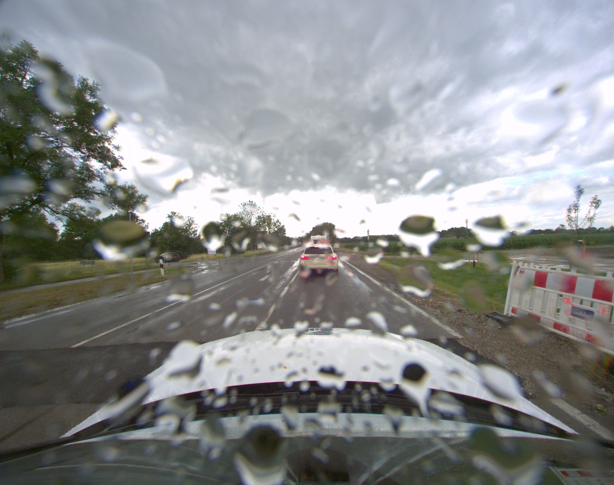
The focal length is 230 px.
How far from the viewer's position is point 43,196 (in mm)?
13363

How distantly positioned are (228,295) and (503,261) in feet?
68.3

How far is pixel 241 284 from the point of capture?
8.77 metres

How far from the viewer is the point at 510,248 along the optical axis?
3439 cm

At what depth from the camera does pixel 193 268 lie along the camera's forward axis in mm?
18106

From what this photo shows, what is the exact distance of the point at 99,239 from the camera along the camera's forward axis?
167 ft

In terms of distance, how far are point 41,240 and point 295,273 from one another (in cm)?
7155

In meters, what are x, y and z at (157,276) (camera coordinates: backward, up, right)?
(-13.26, -2.01, -8.87)

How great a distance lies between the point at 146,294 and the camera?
7790 millimetres

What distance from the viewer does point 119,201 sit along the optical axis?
16.2 m

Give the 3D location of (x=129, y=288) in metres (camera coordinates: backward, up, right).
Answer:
(-9.26, -1.86, -7.32)

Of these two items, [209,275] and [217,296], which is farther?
[209,275]

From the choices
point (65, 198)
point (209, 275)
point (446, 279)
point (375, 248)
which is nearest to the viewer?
point (446, 279)

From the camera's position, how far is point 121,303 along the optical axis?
6.74 m

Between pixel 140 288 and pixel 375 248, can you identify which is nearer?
pixel 140 288

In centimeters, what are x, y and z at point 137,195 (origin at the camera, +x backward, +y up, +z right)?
(-1783, 350, -1353)

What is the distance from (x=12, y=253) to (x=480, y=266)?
8410 cm

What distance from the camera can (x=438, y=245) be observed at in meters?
34.1

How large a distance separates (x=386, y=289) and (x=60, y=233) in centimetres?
7579

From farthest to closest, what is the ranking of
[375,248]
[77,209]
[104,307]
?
1. [375,248]
2. [77,209]
3. [104,307]

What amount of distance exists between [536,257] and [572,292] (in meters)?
24.6

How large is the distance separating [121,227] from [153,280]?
5566 cm

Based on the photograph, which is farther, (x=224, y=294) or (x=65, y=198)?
(x=65, y=198)
